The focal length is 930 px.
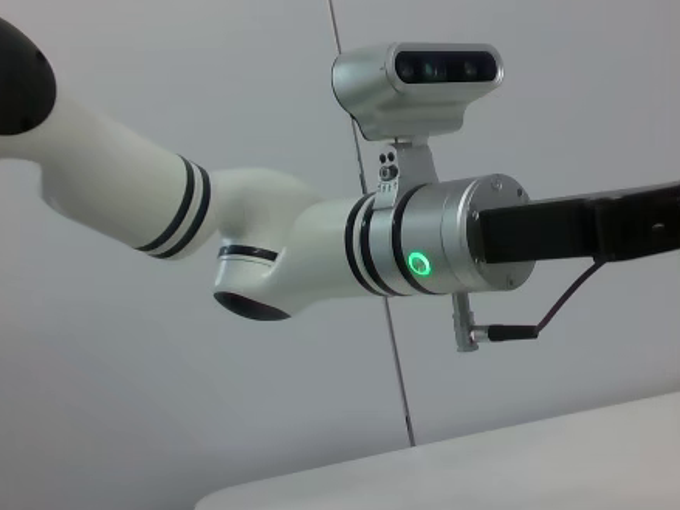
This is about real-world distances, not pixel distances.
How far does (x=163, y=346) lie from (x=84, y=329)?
0.217 feet

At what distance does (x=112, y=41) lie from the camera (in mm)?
776

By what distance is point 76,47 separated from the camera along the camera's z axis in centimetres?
77.3

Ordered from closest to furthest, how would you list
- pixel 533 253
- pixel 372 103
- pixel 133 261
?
pixel 533 253, pixel 372 103, pixel 133 261

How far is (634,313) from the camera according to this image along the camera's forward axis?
0.84 m

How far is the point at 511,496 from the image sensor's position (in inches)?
25.75

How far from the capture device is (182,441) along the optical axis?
805 millimetres

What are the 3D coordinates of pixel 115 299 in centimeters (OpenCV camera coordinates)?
(-18.8, 3.7, 79.0)

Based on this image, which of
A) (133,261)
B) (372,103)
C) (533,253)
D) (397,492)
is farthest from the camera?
(133,261)

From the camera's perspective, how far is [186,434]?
805 millimetres

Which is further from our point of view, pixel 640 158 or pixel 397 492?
pixel 640 158

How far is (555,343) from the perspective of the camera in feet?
2.74

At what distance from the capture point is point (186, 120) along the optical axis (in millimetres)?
788

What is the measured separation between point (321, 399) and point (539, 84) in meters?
0.34

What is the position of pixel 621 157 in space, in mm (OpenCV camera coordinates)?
(252, -87, 834)

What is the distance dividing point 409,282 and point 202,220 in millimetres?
127

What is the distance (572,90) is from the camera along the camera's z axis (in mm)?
824

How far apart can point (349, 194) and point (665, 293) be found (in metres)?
0.30

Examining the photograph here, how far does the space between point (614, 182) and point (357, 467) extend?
337 millimetres

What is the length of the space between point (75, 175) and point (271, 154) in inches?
13.31

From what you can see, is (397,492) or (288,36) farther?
(288,36)

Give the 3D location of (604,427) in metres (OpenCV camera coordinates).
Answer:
(0.215, 0.139, 0.766)

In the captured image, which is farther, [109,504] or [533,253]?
[109,504]
